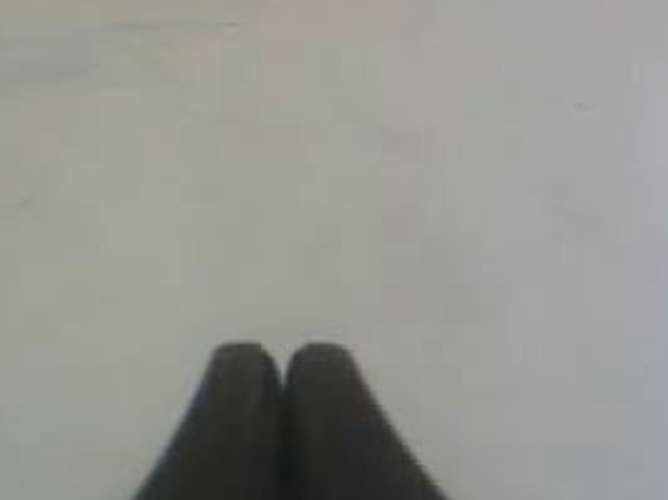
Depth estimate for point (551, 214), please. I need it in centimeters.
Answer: ~39.3 cm
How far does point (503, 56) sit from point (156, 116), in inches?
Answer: ~5.2 in
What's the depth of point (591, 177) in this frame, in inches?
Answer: ~16.0 in
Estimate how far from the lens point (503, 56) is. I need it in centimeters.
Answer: ~46.3 cm
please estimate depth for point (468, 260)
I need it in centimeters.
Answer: ~37.8 cm
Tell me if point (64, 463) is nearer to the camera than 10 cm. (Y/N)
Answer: N
